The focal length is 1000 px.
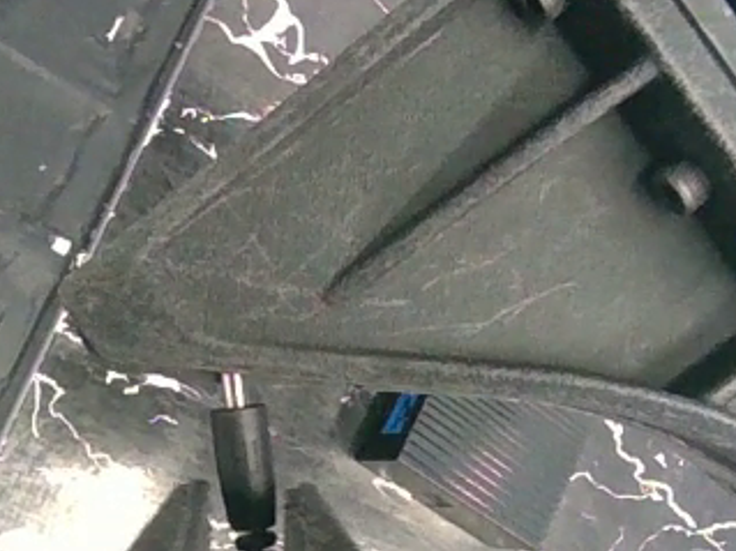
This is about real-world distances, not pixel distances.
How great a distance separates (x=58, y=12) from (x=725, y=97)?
10.28 inches

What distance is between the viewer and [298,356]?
0.133m

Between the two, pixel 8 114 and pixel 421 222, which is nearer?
pixel 421 222

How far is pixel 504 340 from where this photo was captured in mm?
135

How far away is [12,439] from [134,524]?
4.8 centimetres

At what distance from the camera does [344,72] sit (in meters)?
0.129

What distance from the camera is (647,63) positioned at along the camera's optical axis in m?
0.124

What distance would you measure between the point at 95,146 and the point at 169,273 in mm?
211

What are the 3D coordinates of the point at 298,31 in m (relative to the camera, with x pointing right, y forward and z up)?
(-0.026, 0.369, 0.087)

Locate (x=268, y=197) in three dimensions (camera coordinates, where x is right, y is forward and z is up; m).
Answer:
(-0.013, 0.133, 0.010)

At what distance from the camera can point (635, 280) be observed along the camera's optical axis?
0.136 m

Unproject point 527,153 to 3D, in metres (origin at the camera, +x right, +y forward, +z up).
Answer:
(0.019, 0.130, 0.015)

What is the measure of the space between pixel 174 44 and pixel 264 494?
0.242m

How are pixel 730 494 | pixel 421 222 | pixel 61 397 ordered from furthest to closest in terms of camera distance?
pixel 730 494 > pixel 61 397 > pixel 421 222

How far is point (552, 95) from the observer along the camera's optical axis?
0.135m

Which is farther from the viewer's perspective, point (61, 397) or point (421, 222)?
point (61, 397)

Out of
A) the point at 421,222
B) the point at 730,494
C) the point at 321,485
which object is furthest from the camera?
the point at 730,494

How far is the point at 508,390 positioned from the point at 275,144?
44mm

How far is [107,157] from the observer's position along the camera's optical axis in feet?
1.082

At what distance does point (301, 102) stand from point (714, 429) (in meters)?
0.066

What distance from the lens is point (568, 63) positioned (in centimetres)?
13.4

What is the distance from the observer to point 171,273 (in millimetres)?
132

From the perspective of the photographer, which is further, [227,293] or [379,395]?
[379,395]
